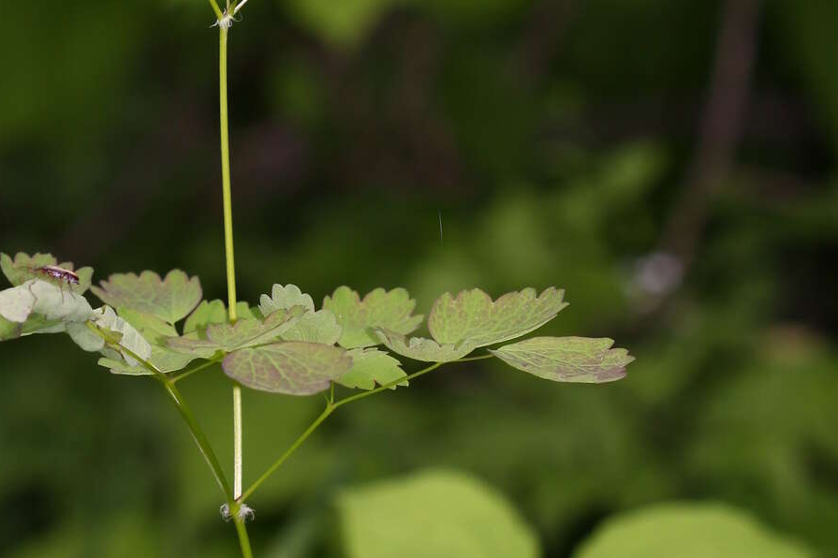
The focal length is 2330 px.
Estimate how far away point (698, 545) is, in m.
0.771
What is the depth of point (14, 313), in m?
0.491
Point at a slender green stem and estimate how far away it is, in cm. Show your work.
Position in the image: (229, 223)
Edges: (222, 20), (237, 499)
Apparent span = √((237 - 222)² + (499 - 20)²) = 479 px
Real span ≈ 10.7 cm
Depth = focal length · real span / apparent span = 2330 · 10.7 / 479 = 52.0 cm
